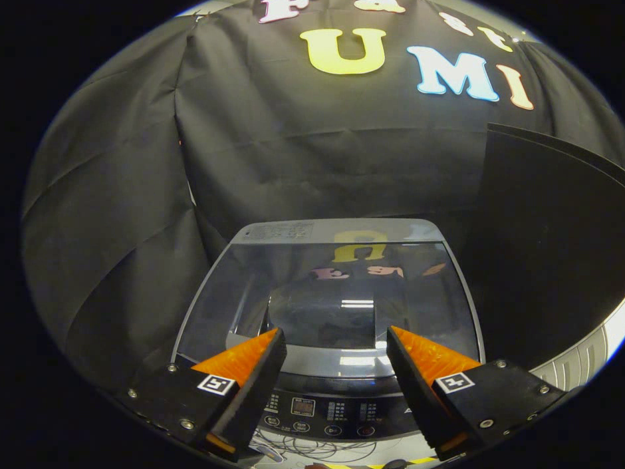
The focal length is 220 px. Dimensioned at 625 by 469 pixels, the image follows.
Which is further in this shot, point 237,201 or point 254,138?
point 237,201

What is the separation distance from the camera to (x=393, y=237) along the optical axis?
13.06 inches

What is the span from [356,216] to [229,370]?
2.501ft

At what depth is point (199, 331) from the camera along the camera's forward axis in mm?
244

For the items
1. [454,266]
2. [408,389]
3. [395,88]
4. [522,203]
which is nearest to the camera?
[408,389]

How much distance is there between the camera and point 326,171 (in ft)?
2.398

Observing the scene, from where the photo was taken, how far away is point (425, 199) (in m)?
0.741

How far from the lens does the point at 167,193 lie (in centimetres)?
56.0

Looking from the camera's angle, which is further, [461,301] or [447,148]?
[447,148]

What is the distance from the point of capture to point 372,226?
36.6 cm

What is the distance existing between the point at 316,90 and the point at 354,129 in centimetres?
21.8

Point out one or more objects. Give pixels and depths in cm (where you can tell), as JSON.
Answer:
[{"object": "washing machine", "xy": [334, 392], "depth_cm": 15.3}, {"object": "dark panel", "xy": [560, 246]}]

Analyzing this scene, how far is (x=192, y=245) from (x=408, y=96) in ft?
3.125

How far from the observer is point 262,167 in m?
0.705

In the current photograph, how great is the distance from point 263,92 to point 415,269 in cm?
76.0

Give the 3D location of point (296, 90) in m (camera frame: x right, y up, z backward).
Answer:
(-0.077, 0.570, -0.592)

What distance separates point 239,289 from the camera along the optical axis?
1.039 ft

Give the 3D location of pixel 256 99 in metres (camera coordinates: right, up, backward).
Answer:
(-0.210, 0.526, -0.589)
